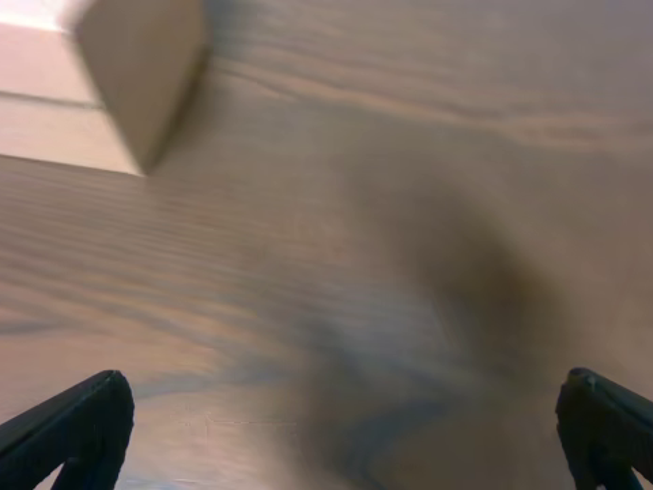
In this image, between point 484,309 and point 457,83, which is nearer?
point 484,309

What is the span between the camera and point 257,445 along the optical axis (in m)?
0.199

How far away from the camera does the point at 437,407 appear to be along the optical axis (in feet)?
0.684

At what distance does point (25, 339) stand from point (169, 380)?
75 millimetres

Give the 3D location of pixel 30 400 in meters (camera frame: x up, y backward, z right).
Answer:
(-0.071, -0.205, -0.135)

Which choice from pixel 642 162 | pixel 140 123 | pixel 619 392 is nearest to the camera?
pixel 619 392

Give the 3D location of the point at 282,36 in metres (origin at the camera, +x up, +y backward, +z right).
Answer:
(0.160, -0.337, -0.034)

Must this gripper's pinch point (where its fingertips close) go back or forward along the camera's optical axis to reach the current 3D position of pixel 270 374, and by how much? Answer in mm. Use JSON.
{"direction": "forward", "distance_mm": 119}

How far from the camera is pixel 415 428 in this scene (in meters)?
0.204

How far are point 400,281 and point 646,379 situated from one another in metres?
0.134

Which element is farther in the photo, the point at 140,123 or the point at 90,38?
the point at 140,123

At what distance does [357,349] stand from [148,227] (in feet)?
0.440

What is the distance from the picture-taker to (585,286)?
243 mm

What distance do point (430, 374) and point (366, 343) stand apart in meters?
0.035

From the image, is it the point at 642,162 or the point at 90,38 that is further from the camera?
the point at 642,162

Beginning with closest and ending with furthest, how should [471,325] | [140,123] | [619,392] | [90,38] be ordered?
[619,392] < [90,38] < [471,325] < [140,123]

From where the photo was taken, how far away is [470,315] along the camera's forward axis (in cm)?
23.2

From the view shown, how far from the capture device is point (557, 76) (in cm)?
32.7

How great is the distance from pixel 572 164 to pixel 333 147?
6.24 inches

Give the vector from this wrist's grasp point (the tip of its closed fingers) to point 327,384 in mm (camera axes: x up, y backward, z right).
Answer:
(-33, -118, -2)

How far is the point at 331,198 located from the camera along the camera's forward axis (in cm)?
26.6

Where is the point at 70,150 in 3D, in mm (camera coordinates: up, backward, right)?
(54, -255, -146)

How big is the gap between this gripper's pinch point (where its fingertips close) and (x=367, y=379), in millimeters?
124

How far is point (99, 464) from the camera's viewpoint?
87 millimetres

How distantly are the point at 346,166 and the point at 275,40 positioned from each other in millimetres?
130

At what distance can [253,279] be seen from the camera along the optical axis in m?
0.238

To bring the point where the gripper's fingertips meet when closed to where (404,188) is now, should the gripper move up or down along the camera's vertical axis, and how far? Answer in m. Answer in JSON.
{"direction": "up", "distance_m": 0.069}
